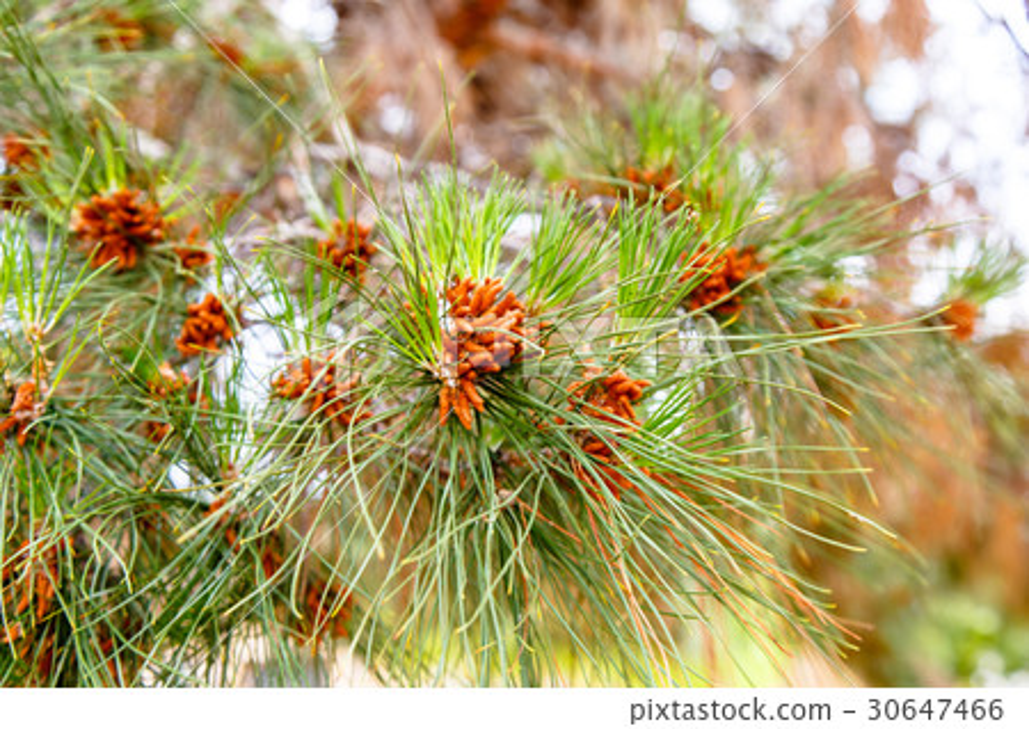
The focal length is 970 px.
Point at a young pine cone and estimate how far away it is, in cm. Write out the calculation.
Position in the image: (479, 343)
Edges: (444, 421), (497, 279)
Apparent span = √((497 - 444)² + (421 - 279)²) = 152 px
Real span ≈ 4.2 cm
Distance = focal length × real span / apparent span = 970 × 4.2 / 152 = 26.8 cm
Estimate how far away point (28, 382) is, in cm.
30.4
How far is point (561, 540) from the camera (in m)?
0.30
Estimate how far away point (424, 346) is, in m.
0.28
